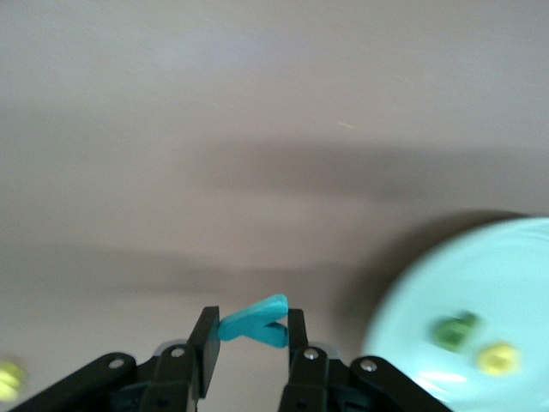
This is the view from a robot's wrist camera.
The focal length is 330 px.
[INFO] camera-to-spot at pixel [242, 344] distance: 242 millimeters
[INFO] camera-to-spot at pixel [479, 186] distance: 211 millimeters
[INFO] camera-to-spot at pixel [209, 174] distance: 203 millimeters
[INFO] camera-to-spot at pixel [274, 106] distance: 192 millimeters
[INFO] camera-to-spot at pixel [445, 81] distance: 192 millimeters
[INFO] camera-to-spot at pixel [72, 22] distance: 174 millimeters
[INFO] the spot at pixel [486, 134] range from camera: 202 millimeters
